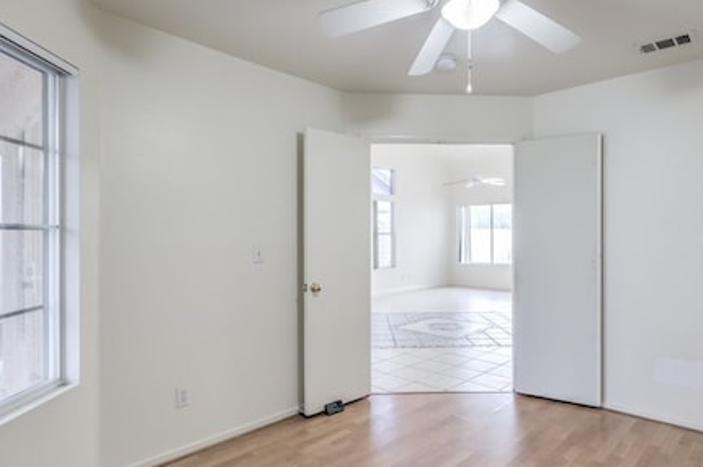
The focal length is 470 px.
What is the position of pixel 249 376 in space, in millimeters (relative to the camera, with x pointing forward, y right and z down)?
(3156, -677, 954)

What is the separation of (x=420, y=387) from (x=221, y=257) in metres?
2.08

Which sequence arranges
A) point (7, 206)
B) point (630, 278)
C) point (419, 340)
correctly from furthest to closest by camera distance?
point (419, 340), point (630, 278), point (7, 206)

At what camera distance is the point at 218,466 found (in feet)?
8.73

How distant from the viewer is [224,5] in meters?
2.42

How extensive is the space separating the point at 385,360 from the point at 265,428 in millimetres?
1968

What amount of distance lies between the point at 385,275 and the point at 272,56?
6930mm

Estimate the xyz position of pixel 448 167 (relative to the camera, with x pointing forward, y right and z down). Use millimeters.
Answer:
(11149, 2313, -1562)

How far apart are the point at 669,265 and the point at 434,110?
2.05 m

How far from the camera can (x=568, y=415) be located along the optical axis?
3344 millimetres

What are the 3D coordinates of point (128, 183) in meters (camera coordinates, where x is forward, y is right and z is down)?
(2.59, -1.20, -0.27)

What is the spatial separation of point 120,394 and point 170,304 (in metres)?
0.53

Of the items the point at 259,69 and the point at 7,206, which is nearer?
the point at 7,206

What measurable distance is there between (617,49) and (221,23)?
238cm

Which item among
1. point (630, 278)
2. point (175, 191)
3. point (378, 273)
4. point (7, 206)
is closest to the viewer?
point (7, 206)

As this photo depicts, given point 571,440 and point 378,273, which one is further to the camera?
point 378,273

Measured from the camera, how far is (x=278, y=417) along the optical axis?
3.31 meters

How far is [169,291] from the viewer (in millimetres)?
2751

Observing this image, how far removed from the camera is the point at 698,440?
2916 mm

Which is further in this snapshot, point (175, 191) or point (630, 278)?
point (630, 278)

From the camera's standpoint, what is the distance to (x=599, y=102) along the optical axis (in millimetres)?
3523

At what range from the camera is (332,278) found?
11.6 ft

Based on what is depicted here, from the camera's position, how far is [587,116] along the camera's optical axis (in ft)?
11.8
